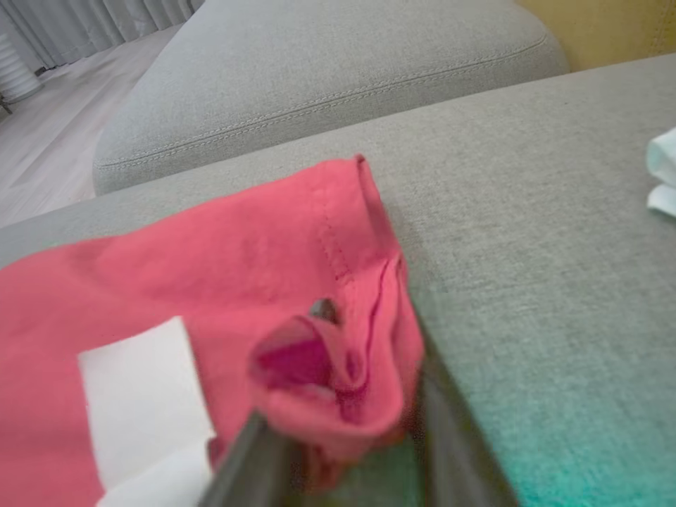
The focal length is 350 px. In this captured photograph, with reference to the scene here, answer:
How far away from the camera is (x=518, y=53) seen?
1.125 ft

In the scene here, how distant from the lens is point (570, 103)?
17.5 cm

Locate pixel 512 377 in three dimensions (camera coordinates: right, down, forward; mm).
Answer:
(43, 30, 80)

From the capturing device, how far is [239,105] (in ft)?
1.22

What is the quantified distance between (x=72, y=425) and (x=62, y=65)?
4132 millimetres

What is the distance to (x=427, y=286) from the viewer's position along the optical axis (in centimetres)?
10.5

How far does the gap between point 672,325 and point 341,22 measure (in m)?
0.45

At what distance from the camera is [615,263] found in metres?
0.10

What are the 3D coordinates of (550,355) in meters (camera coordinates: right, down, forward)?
(0.053, 0.025, 0.081)

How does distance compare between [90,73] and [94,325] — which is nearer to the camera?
[94,325]

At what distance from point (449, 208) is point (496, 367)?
0.07 metres

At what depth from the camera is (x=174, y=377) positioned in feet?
0.30

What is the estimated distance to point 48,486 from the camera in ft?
0.27

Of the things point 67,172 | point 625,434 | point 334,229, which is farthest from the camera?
point 67,172

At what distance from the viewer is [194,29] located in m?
0.60

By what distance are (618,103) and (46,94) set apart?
10.737 feet

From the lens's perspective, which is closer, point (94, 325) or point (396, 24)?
point (94, 325)

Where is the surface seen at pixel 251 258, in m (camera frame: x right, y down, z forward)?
(-0.027, 0.002, 0.111)

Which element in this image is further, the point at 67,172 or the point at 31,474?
the point at 67,172

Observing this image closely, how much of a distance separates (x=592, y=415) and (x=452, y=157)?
11.8cm

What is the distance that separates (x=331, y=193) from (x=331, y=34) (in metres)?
0.36

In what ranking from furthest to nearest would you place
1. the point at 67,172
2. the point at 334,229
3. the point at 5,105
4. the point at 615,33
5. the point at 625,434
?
the point at 5,105 → the point at 67,172 → the point at 615,33 → the point at 334,229 → the point at 625,434

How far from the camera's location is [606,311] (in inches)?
3.36
